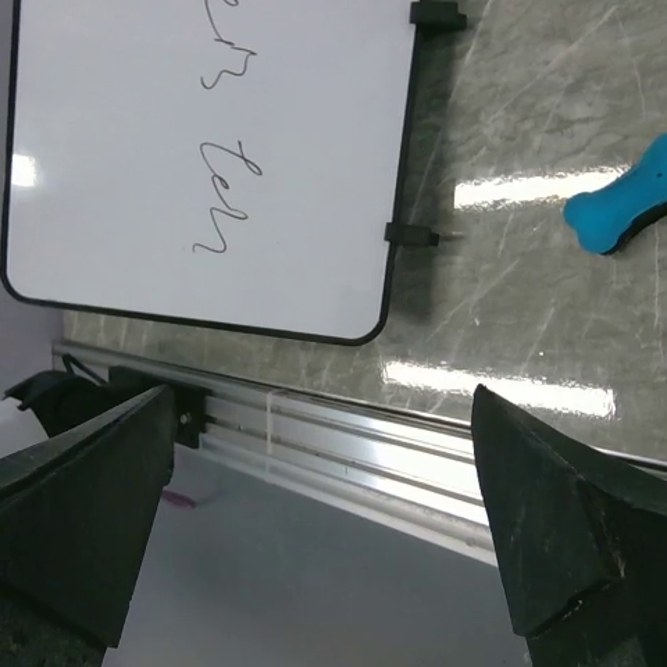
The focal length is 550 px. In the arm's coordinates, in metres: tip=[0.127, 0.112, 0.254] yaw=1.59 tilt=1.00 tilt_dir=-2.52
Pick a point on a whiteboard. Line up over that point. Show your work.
Whiteboard: pixel (204, 146)
Going straight down, the gripper lands at: (606, 327)
Offset right in the image ~ -0.239 m
Offset up in the image ~ 0.125 m
Image right, in the arm's axes = (cos(yaw), sin(yaw)) = (cos(1.59), sin(1.59)) = (-0.019, 1.000)
Image up, in the arm's axes = (-sin(yaw), cos(yaw)) = (-1.000, -0.019)
Move = offset right * image right + offset up * image up = -0.239 * (-0.019, 1.000) + 0.125 * (-1.000, -0.019) = (-0.120, -0.241) m
Target = tip + move = (0.127, 0.112) + (-0.120, -0.241) = (0.007, -0.129) m
Length of the move = sqrt((-0.120)**2 + (-0.241)**2) = 0.269 m
Lined up before the move (within 0.02 m)? 0.269 >= 0.02, so no
